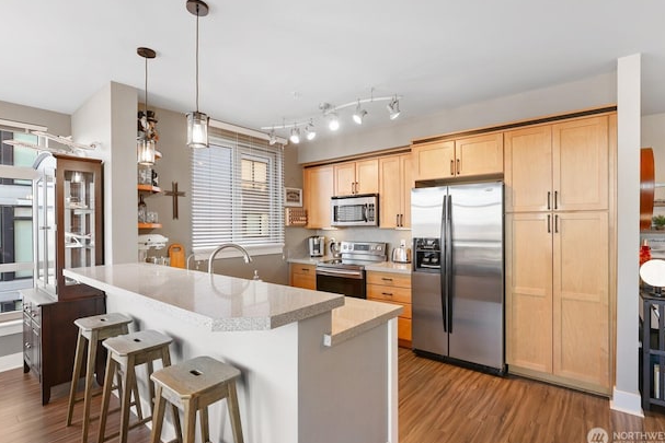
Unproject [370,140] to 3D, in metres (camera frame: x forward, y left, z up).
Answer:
(4.47, -0.51, 1.08)

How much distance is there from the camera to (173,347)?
215 centimetres

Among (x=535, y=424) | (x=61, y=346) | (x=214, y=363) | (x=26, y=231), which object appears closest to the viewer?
(x=214, y=363)

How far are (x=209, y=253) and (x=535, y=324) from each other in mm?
3468

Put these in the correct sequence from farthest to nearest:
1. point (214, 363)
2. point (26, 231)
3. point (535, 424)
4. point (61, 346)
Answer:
1. point (26, 231)
2. point (61, 346)
3. point (535, 424)
4. point (214, 363)

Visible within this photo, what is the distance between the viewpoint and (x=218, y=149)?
4.16 metres

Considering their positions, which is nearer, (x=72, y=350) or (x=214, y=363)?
(x=214, y=363)

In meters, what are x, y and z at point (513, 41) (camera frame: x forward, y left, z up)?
(2.30, -1.25, 1.25)

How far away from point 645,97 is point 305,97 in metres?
3.37

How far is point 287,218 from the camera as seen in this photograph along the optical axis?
16.2 ft

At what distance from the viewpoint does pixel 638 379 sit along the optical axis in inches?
97.7

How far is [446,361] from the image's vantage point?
3421 millimetres

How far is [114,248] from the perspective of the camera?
2891mm

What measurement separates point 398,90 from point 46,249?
3.52 m

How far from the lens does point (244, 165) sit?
446 cm

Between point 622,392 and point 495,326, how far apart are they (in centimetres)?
95

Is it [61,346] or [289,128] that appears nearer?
[61,346]

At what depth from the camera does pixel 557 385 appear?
2.90 m

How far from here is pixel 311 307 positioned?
1.30 m

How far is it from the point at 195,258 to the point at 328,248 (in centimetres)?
204

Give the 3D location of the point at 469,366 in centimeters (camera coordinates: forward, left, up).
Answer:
(328, -135, -143)

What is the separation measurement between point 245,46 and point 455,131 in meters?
2.29

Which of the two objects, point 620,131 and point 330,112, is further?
point 330,112
